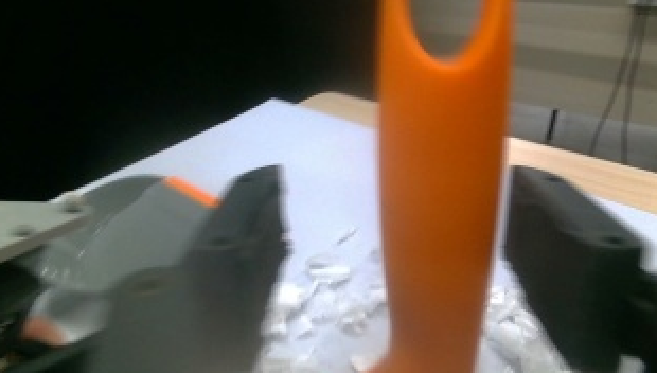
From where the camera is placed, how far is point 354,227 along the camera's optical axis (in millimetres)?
386

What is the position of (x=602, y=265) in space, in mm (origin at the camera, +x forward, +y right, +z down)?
(70, 43, 12)

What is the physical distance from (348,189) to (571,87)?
3.972 feet

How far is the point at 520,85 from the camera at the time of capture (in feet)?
4.821

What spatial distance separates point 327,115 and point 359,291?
1.008ft

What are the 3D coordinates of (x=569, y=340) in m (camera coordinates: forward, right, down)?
(0.077, 0.041, 0.026)

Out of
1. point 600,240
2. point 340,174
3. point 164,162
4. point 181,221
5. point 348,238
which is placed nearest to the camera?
point 600,240

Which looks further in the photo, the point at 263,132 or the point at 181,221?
the point at 263,132

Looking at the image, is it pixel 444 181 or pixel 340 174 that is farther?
pixel 340 174

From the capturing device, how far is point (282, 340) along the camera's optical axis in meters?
0.298

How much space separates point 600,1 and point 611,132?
1.298 feet

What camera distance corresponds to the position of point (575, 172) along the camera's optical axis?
1.457 ft

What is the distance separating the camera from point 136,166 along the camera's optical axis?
533 mm

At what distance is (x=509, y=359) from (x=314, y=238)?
175mm

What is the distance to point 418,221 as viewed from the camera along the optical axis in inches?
3.47

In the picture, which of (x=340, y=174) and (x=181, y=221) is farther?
(x=340, y=174)

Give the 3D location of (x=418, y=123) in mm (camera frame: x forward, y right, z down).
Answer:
(82, 16, -11)

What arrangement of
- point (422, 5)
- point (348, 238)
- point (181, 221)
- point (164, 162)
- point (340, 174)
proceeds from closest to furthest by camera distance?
point (348, 238) < point (181, 221) < point (340, 174) < point (164, 162) < point (422, 5)

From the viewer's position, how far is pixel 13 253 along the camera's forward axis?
13.5cm

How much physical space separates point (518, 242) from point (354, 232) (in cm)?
28.9

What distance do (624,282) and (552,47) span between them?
4.873ft

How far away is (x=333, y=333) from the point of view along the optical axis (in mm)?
297

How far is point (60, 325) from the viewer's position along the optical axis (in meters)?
0.334
